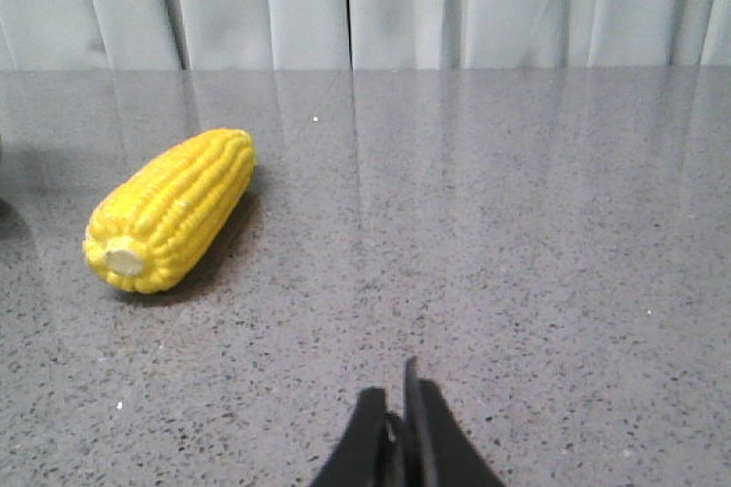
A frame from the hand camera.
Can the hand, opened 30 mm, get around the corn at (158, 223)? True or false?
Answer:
False.
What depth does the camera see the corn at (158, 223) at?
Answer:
It's 28.9 cm away.
